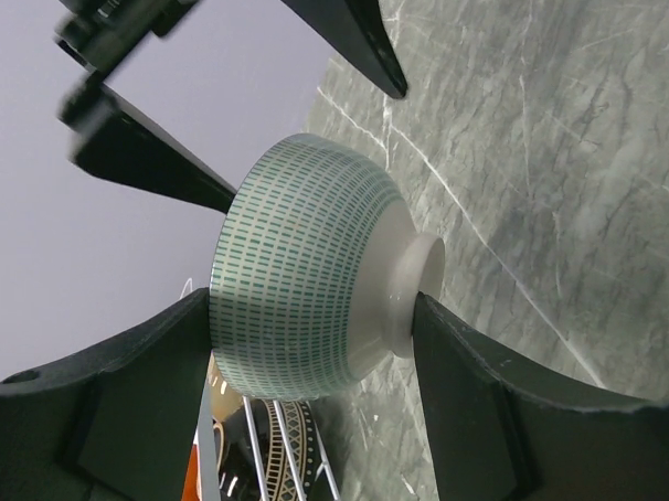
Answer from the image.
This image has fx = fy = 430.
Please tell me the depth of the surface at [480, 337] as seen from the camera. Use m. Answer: 0.103 m, roughly.
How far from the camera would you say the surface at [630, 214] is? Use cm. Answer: 18.8 cm from the camera.
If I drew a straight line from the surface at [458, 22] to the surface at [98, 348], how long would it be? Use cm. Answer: Approximately 37.6 cm.
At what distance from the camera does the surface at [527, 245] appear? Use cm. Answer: Roughly 23.2 cm.
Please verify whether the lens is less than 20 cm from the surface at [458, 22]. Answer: No
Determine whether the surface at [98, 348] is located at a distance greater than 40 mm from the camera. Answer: Yes
